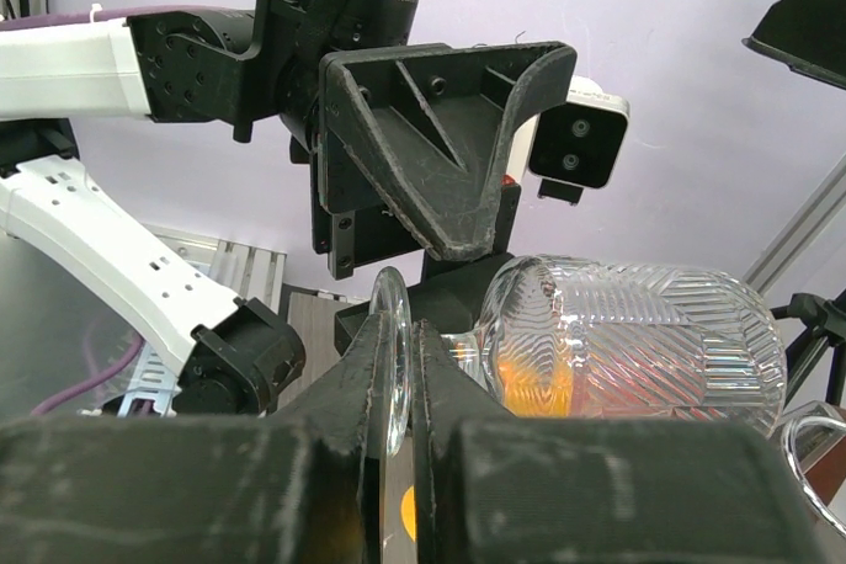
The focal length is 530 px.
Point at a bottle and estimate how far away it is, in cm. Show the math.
Location: (602, 341)
Edges: (472, 330), (783, 355)
Size in the image = √((783 − 472)² + (355 − 330)²) = 312 px
True size ≈ 8.7 cm
Distance = focal length × true size ÷ size in the image = 530 × 8.7 ÷ 312 = 14.8 cm
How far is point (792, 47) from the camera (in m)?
0.461
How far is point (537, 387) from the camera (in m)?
0.140
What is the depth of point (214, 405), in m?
0.381
